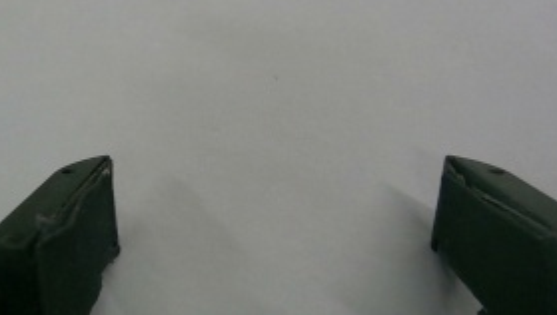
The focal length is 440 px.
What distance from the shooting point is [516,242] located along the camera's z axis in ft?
0.233

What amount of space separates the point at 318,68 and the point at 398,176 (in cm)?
4.0

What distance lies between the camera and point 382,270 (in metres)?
0.104

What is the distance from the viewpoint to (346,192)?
0.113 m

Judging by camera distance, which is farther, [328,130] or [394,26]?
[394,26]

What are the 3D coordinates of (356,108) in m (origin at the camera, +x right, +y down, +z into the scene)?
(0.022, -0.014, 0.126)

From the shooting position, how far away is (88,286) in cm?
7.3

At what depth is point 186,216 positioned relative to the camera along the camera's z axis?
0.106m

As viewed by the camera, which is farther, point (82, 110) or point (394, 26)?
point (394, 26)

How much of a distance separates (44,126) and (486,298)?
0.112m

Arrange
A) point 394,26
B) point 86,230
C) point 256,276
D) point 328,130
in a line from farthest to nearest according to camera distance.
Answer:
1. point 394,26
2. point 328,130
3. point 256,276
4. point 86,230

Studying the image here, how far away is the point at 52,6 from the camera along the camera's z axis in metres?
0.136

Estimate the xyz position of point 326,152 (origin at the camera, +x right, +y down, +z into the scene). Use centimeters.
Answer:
(1.3, -0.1, 11.8)

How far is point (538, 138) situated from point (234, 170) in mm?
85

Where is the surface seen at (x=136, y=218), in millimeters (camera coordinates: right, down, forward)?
(-35, 15, 104)

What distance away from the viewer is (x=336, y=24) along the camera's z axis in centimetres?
14.2

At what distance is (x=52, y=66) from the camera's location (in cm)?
12.4

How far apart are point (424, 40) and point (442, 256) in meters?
0.070

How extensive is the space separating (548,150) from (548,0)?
63 millimetres

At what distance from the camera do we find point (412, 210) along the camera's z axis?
112 mm

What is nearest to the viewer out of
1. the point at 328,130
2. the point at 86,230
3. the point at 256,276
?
the point at 86,230

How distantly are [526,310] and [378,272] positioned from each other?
0.038 meters

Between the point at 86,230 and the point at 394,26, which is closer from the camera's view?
the point at 86,230
